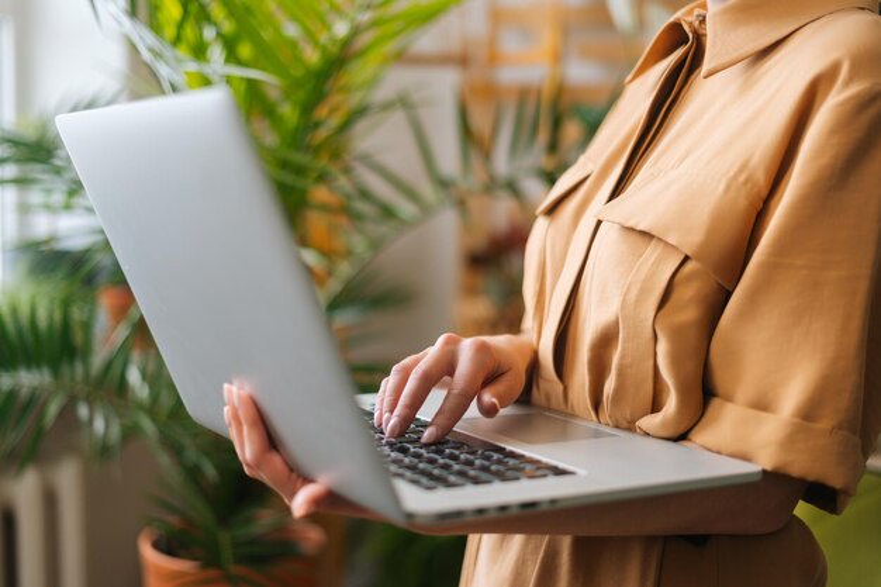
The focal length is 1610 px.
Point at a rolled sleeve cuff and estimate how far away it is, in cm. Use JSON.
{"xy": [784, 448], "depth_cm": 87.4}
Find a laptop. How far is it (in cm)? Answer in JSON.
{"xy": [289, 341], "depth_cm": 79.6}
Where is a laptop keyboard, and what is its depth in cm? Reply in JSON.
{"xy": [455, 459], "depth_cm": 90.3}
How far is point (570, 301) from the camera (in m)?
1.025
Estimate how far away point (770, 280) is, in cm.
88.7
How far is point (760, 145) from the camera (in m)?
0.906
